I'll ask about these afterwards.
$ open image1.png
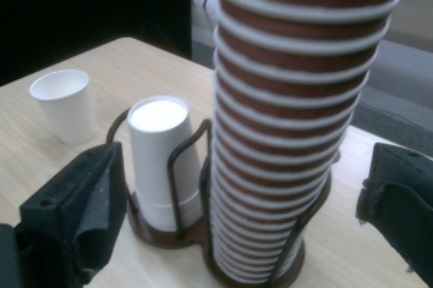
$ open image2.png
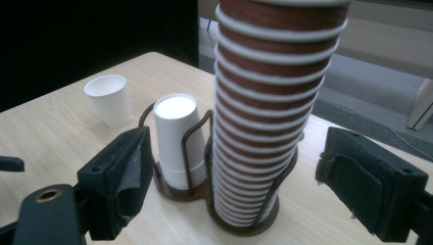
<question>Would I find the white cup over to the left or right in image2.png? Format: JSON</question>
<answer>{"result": "left"}</answer>
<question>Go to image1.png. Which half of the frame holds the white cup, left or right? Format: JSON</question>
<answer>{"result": "left"}</answer>
